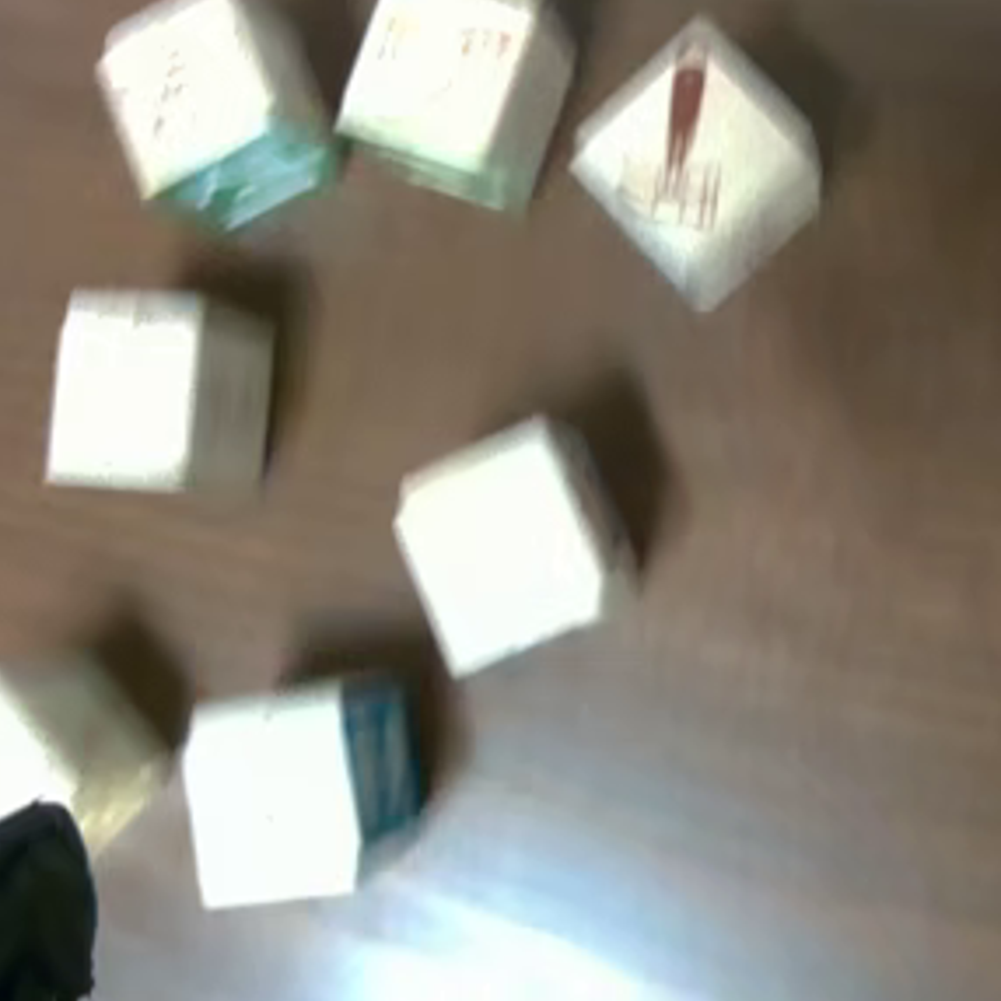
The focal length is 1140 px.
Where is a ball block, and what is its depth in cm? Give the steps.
Position in the image: (694, 148)
Edges: (630, 84), (779, 246)
Size in the image = sqrt((779 - 630)^2 + (246 - 84)^2) = 220 px
Physical size: about 3.9 cm
Distance = focal length * physical size / size in the image = 1140 * 3.9 / 220 = 20.2 cm
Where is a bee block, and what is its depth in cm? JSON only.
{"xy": [204, 71], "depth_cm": 21.1}
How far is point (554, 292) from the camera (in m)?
0.224
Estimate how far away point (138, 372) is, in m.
0.208
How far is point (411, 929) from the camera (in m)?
0.225
